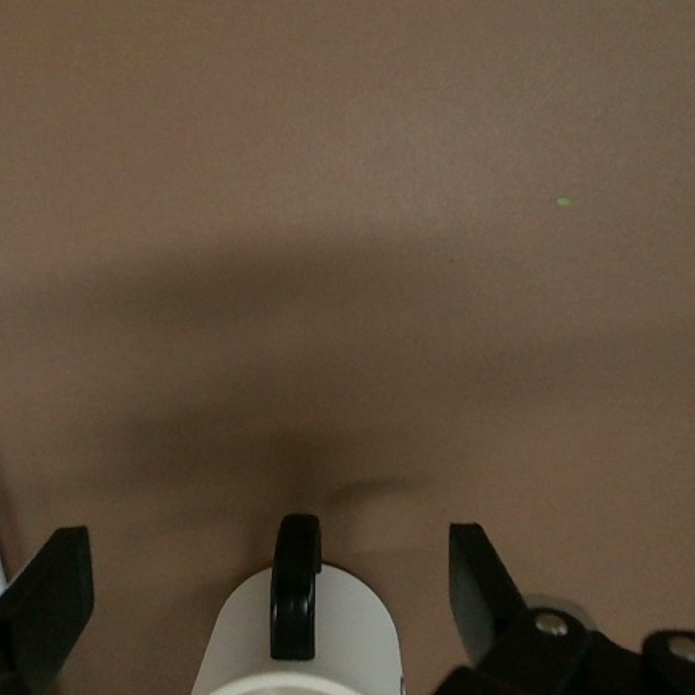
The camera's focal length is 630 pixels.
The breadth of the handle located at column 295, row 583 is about 1.7 centimeters.
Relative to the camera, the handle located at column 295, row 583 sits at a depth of 23.7 centimeters.
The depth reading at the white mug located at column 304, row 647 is 23.2 centimeters.
